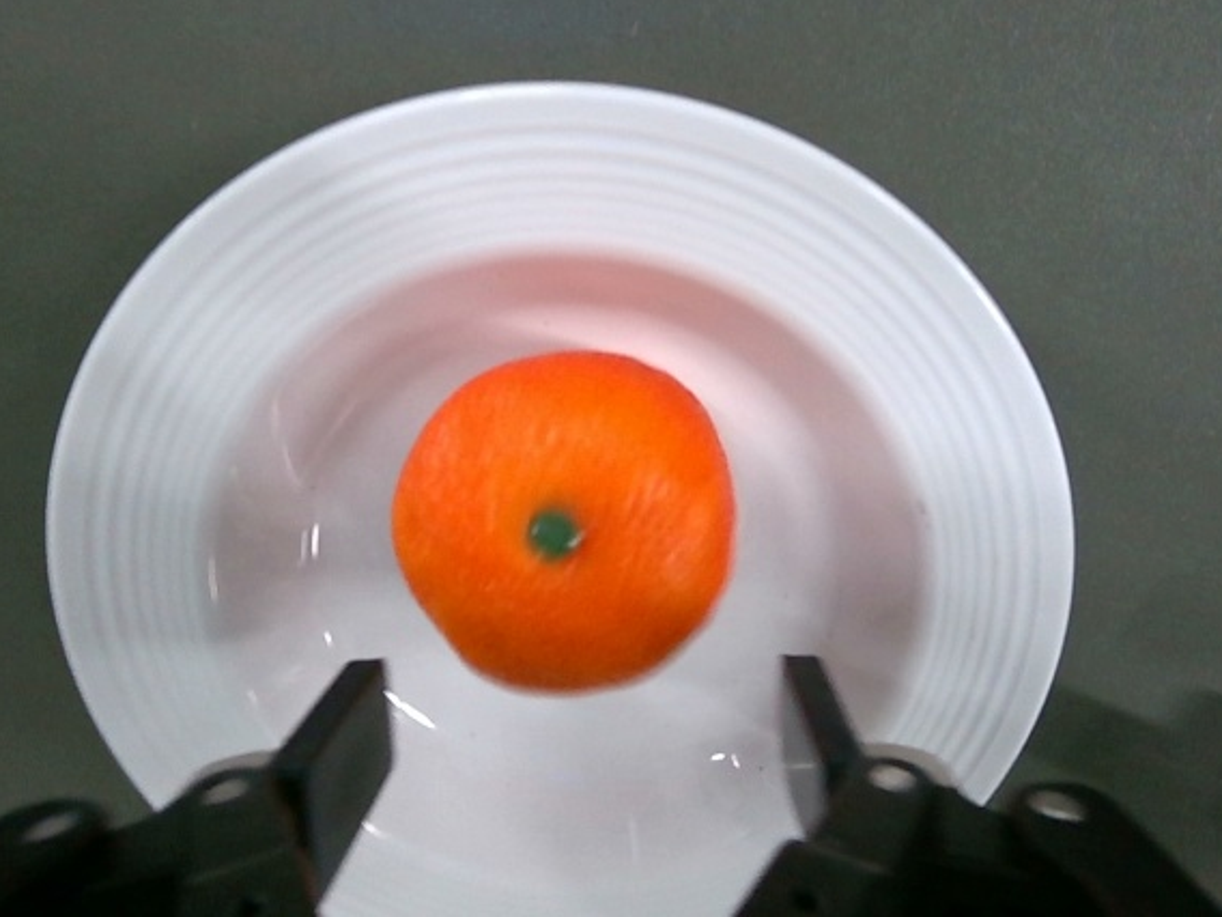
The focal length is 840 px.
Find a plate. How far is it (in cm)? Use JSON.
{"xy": [444, 237], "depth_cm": 16.0}
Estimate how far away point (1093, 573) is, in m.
0.212
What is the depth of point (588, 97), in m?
0.148
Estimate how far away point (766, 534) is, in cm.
19.5
